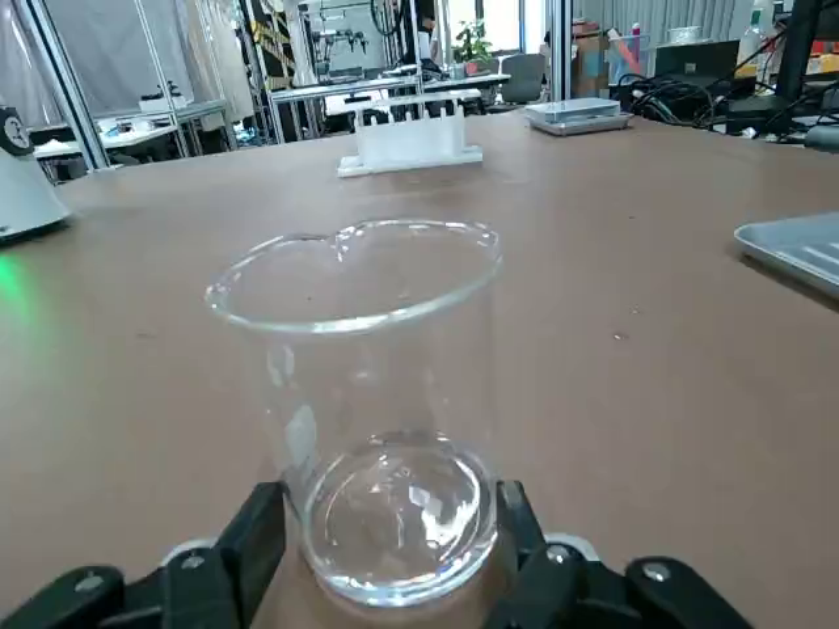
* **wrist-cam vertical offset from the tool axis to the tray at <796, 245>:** 8.1 centimeters up.
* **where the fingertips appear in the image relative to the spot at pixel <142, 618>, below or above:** Above.
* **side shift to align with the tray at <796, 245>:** 26.1 centimeters right.
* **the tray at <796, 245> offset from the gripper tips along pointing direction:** 19.6 centimeters.
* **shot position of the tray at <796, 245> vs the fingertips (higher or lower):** Higher.
